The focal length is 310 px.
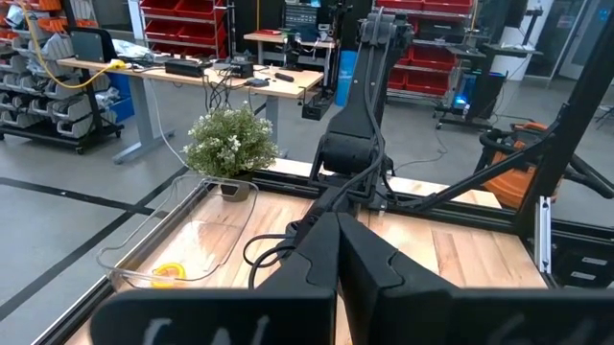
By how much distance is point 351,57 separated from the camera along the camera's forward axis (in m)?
3.936

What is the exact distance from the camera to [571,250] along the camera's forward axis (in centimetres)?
66.7

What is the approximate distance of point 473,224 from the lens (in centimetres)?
70.5

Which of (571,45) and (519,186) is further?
(571,45)

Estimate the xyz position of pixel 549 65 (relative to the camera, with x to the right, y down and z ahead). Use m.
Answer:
(3.373, -1.545, 4.324)

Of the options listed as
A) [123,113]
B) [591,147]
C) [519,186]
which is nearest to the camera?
[519,186]

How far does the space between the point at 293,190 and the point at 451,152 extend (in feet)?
9.236

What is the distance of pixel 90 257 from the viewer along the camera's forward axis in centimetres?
164.5

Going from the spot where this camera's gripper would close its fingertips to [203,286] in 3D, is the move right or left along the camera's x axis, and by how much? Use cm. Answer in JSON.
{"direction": "left", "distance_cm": 18.6}

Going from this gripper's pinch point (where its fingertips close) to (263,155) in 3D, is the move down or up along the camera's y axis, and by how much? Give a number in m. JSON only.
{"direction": "up", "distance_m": 0.061}

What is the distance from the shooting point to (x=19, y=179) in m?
2.216

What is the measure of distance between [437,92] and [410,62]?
550mm

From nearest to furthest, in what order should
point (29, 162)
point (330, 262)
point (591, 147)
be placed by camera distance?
point (330, 262)
point (29, 162)
point (591, 147)

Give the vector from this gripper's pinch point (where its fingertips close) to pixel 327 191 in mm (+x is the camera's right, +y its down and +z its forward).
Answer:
(12, 0, 265)

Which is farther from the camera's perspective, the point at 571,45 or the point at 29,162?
the point at 571,45

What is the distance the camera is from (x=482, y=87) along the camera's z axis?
353.8cm

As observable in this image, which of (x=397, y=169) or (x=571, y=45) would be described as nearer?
(x=397, y=169)

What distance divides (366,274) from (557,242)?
808 mm

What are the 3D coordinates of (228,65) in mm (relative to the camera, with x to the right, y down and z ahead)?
(-561, -762, 2151)

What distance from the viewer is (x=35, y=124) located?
264.7 centimetres

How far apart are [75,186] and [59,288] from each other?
0.995 meters

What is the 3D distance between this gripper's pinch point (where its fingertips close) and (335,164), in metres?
0.292

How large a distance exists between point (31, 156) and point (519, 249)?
3.305 m

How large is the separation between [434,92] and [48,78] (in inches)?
163.06

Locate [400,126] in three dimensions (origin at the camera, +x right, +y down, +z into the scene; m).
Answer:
(1.083, -0.576, 3.698)

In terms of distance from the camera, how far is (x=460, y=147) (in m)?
3.291

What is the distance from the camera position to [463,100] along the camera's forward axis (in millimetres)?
3788
